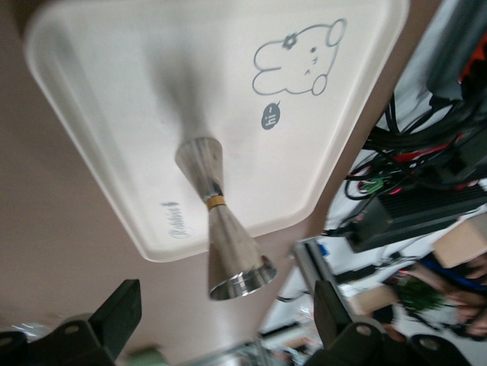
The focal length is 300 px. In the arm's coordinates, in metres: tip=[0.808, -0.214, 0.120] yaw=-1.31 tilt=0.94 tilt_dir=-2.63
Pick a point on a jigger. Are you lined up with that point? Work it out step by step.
Jigger: at (221, 229)
Spot straight below the gripper: (219, 272)
Gap right in the picture ≈ 0.009 m
Gap up in the picture ≈ -0.002 m
Picture right, in the arm's axes = (cos(yaw), sin(yaw)) = (cos(-1.31), sin(-1.31)) = (0.258, -0.966)
Picture up, in the arm's axes = (-sin(yaw), cos(yaw)) = (0.966, 0.258)
Move = gap right × picture right + gap up × picture up = 0.009 × (0.258, -0.966) + (-0.002) × (0.966, 0.258) = (0.000, -0.009) m
Target = tip + move = (0.808, -0.214) + (0.000, -0.009) = (0.808, -0.223) m
Length of the move = √(0.000² + (-0.009)²) = 0.009 m
Lined up (within 0.02 m)? 0.009 < 0.02, so yes
